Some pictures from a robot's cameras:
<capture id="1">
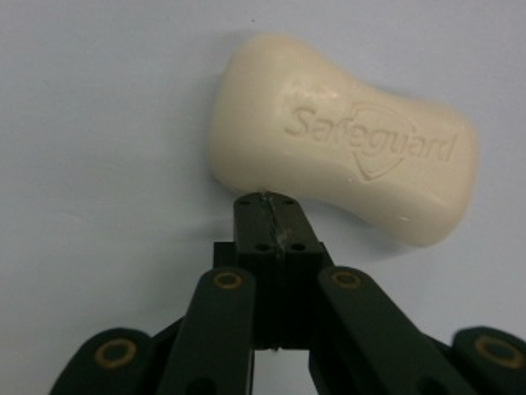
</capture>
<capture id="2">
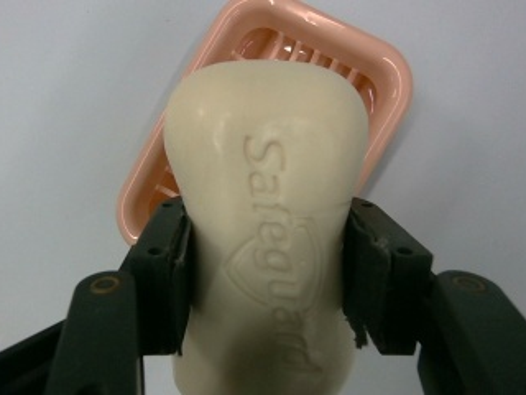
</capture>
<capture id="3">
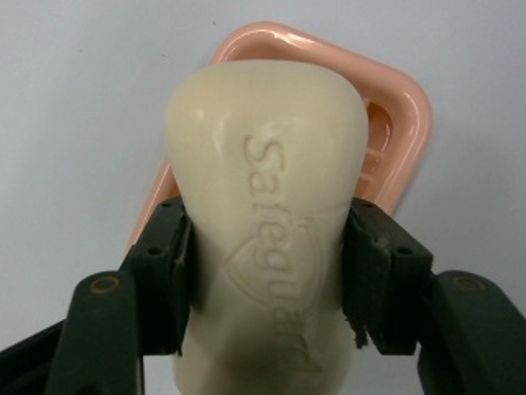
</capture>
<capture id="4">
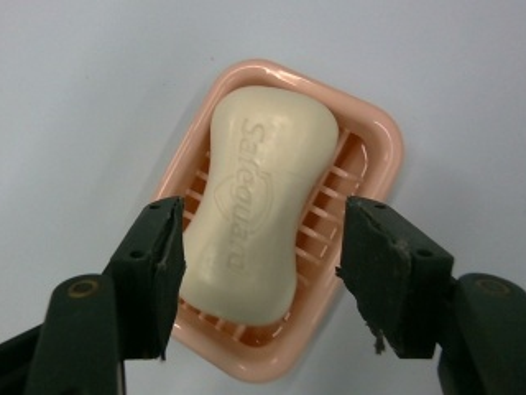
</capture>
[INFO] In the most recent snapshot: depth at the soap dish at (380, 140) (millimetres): 145
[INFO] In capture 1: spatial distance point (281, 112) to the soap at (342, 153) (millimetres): 23
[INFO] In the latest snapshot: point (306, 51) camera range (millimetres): 181
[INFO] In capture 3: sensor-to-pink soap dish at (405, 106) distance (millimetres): 128
